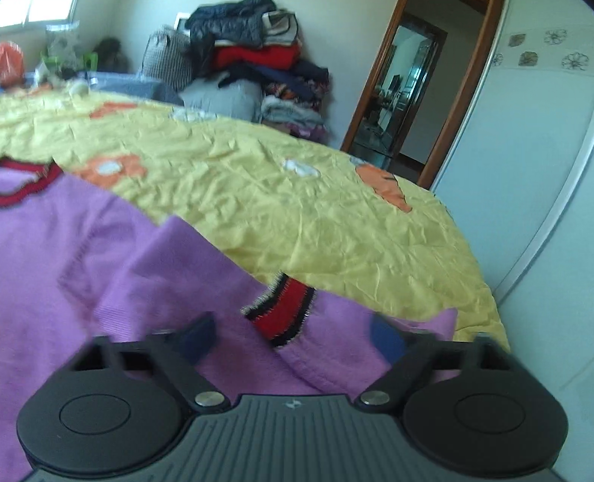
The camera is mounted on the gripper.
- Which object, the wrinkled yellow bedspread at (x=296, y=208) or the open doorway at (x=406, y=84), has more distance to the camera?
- the open doorway
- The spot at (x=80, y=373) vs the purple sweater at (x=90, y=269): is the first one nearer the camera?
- yes
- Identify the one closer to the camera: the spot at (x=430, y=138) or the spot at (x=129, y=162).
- the spot at (x=129, y=162)
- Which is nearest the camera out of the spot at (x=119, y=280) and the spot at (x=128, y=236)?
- the spot at (x=119, y=280)
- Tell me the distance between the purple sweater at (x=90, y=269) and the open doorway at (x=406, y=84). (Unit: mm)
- approximately 4123 millimetres
